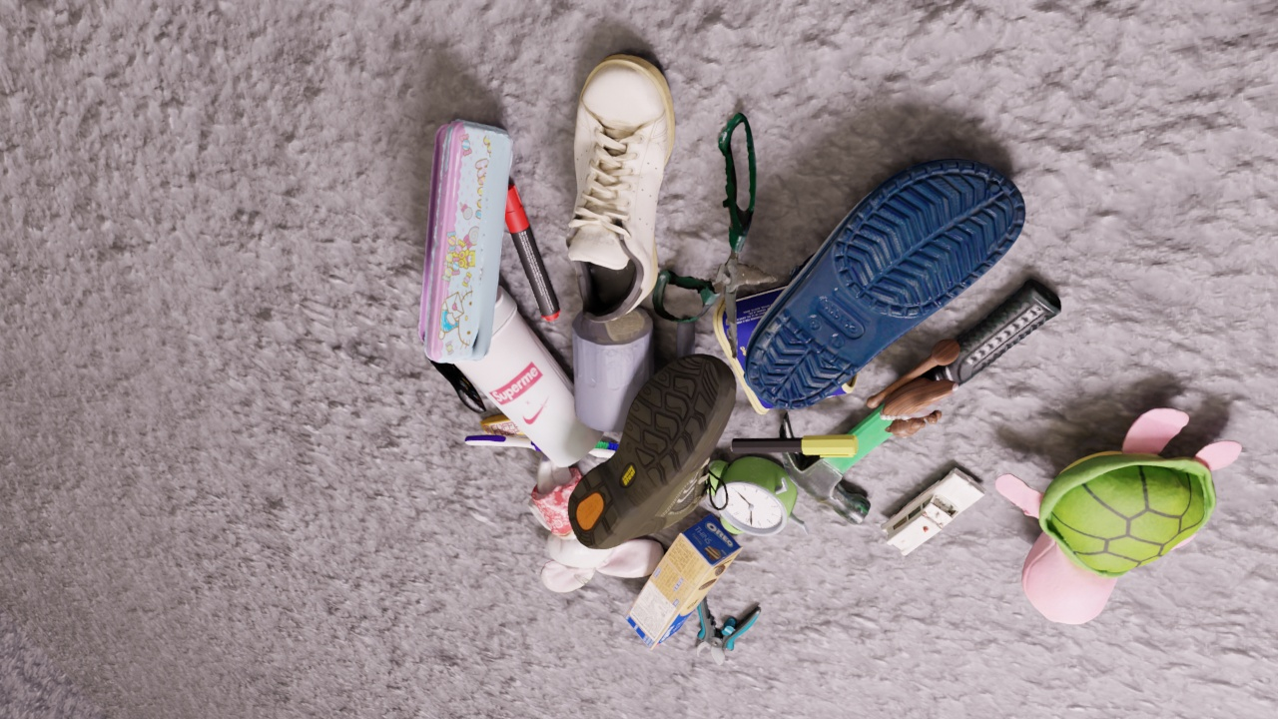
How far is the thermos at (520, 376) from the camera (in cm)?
96.5
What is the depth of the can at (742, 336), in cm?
83.4
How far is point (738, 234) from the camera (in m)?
0.790
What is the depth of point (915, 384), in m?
0.766
